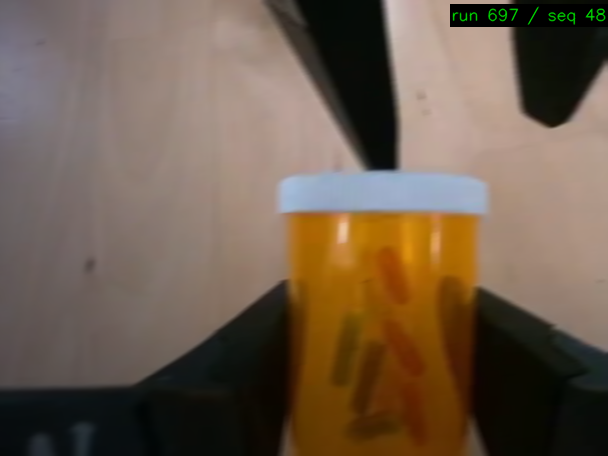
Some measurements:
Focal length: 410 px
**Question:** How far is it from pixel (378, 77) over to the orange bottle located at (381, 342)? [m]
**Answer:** It comes to 0.04 m.

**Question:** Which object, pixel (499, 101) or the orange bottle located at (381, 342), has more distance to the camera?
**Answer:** The more distant is pixel (499, 101).

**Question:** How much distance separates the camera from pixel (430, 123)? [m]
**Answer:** 0.15 m.

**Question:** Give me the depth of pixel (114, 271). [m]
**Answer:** It's about 0.14 m away.

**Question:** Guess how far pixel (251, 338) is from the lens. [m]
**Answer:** The depth is 0.07 m.

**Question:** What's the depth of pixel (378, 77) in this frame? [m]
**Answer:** Around 0.06 m.

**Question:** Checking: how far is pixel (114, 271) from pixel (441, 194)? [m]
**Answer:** Straight line: 0.12 m.

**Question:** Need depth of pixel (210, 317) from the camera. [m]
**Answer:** Around 0.13 m.

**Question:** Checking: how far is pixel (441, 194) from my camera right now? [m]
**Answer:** I'd say 0.07 m.

